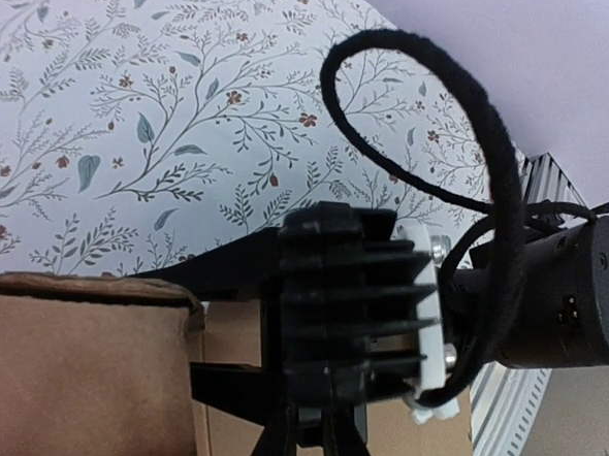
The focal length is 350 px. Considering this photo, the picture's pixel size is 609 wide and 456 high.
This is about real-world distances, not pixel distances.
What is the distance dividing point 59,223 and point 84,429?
21.6cm

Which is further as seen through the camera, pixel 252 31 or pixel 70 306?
pixel 252 31

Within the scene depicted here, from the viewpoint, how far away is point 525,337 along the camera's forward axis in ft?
0.364

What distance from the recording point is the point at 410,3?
0.458 m

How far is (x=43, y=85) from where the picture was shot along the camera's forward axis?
0.251 m

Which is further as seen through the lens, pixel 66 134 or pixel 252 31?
pixel 252 31

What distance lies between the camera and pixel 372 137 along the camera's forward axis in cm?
35.9

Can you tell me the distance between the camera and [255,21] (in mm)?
361

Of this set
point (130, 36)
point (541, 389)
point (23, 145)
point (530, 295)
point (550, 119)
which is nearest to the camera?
point (530, 295)

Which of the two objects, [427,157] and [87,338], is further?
[427,157]

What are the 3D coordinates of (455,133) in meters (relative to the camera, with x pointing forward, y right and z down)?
(0.415, 0.195, -0.122)

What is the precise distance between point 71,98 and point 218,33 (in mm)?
170

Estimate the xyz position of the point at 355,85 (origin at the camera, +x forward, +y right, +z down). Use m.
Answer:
(0.377, 0.058, -0.163)

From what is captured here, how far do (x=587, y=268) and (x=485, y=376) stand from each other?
28.4cm

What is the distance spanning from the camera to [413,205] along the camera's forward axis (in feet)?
1.142

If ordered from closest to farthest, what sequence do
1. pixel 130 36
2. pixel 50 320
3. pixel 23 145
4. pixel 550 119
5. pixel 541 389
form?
pixel 50 320
pixel 23 145
pixel 130 36
pixel 541 389
pixel 550 119

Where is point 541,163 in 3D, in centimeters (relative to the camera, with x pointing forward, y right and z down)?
(49.9, 40.2, -11.0)

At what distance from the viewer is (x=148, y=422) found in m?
0.071

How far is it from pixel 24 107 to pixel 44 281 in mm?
279

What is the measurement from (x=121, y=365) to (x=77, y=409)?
0.018 meters

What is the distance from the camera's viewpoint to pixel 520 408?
0.317 m

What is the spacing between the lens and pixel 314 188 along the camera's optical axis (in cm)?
31.4

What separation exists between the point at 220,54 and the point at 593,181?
2.065 feet
